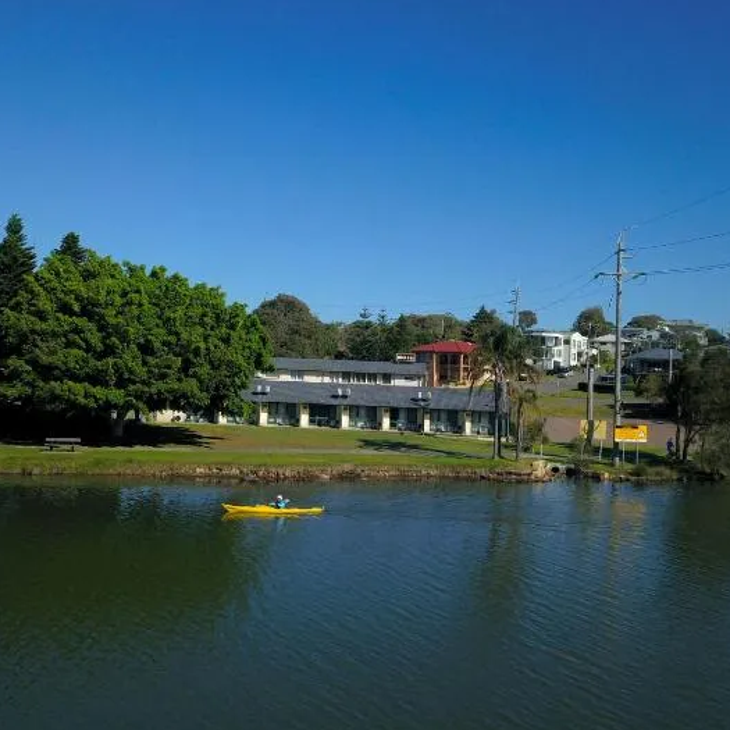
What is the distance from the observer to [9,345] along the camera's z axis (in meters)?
65.7

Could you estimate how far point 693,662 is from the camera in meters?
26.2

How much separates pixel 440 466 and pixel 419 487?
507cm

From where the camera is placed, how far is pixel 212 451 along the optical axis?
64.1 metres

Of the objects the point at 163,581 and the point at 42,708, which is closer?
the point at 42,708

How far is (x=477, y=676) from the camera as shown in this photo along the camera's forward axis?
24.3m

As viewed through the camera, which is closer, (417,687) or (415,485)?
(417,687)

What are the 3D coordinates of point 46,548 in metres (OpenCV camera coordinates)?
(-13.56, 7.82, 37.26)

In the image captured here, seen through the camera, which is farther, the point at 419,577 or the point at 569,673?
the point at 419,577

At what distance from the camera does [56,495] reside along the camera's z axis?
4932 cm

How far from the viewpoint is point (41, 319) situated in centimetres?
6315

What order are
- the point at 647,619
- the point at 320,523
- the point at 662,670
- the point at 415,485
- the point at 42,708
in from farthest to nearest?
the point at 415,485
the point at 320,523
the point at 647,619
the point at 662,670
the point at 42,708

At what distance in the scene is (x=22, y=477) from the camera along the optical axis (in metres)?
54.6

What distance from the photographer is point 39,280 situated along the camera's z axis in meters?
65.7

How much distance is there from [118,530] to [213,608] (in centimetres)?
1319

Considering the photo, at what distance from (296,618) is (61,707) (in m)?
9.08

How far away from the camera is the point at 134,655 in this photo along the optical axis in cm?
2495

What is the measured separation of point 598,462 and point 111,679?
5270 cm

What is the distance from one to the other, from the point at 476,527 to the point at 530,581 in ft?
34.1

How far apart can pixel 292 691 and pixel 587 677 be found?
27.2ft

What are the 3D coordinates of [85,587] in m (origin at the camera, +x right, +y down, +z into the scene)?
(-10.07, 8.02, 31.55)

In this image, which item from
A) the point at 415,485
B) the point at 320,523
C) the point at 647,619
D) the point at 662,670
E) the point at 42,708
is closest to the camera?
the point at 42,708

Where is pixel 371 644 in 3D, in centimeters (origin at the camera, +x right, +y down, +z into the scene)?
(21, 848, 2652)
